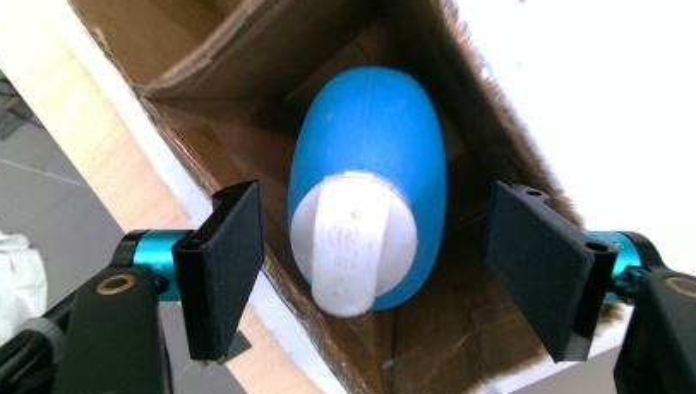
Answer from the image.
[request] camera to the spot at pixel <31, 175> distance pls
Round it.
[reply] 122 centimeters
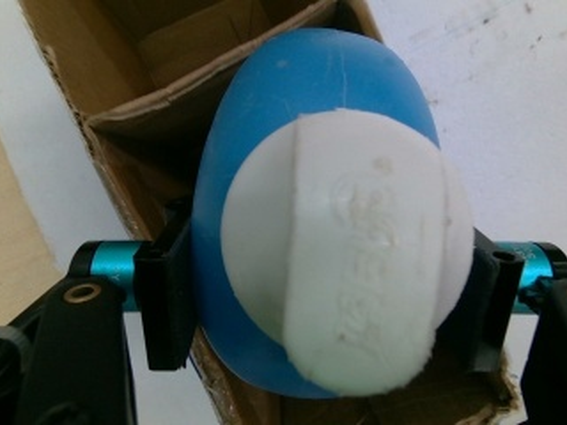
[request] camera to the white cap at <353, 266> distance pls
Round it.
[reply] 6 centimeters
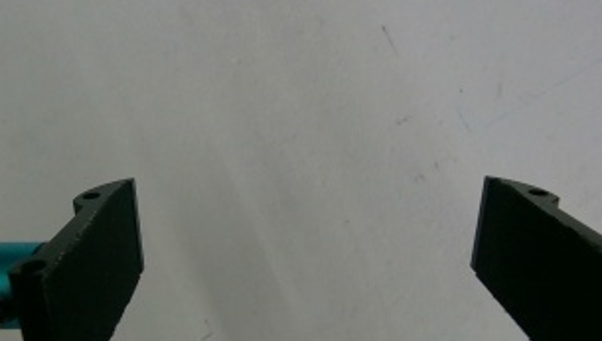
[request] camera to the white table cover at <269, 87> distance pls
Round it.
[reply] 19 centimeters
